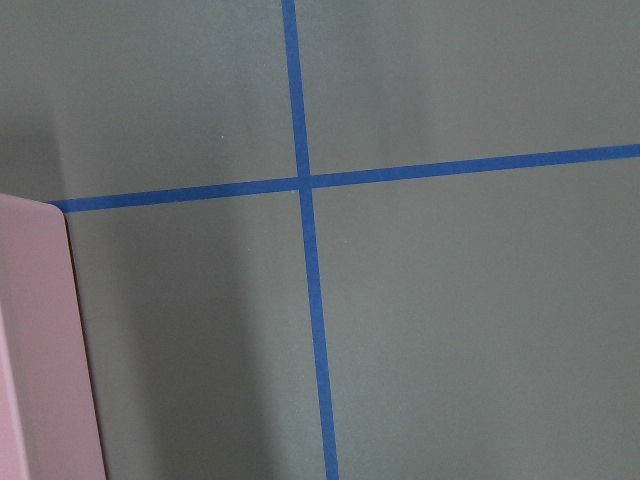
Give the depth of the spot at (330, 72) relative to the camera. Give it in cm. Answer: It's roughly 35.8 cm from the lens.
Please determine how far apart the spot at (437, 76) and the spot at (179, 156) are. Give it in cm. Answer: Estimated: 21.0 cm.
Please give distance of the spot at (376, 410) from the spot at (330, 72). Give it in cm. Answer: Close to 26.9 cm.
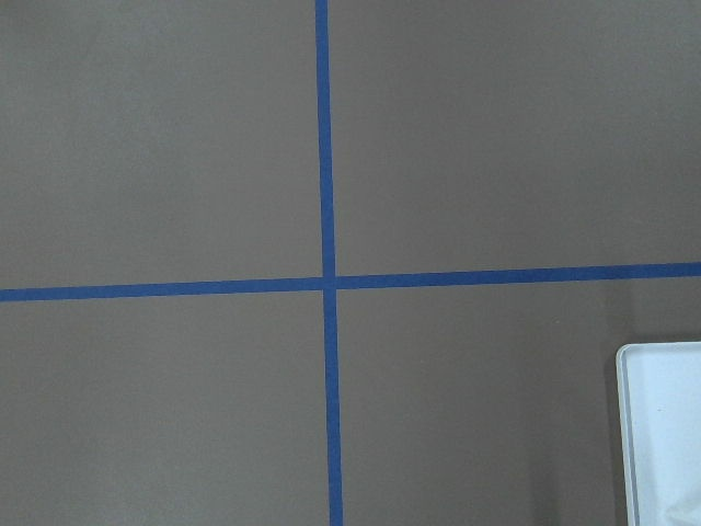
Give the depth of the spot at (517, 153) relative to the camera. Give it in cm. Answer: It's roughly 38.5 cm from the lens.
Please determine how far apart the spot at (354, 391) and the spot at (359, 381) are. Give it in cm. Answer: Estimated: 0.8 cm.
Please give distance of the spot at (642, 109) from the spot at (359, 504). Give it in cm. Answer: Close to 36.1 cm.
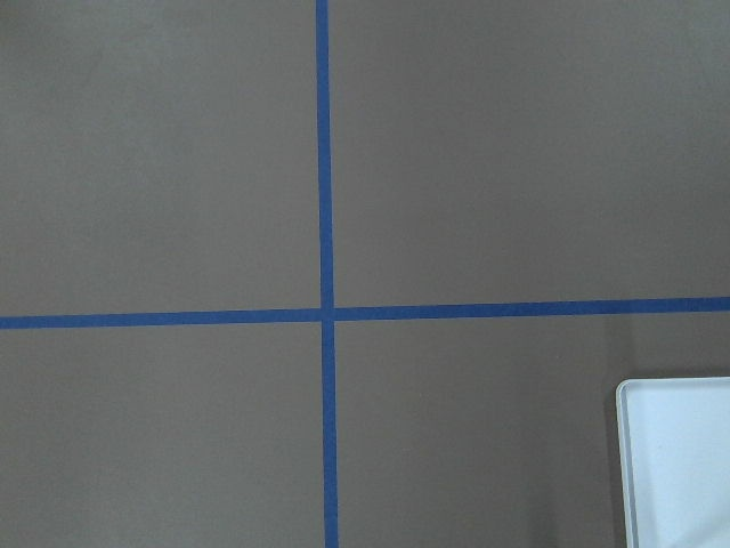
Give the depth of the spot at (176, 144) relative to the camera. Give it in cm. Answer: It's roughly 43.0 cm from the lens.
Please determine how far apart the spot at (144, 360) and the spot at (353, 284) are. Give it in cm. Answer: Estimated: 17.4 cm.
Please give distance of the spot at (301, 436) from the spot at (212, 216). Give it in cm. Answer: Close to 18.4 cm.
